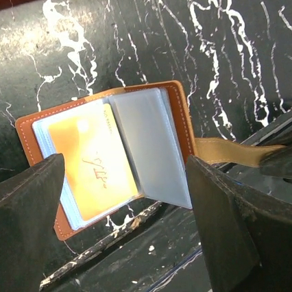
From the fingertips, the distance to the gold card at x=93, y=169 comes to 79 mm.
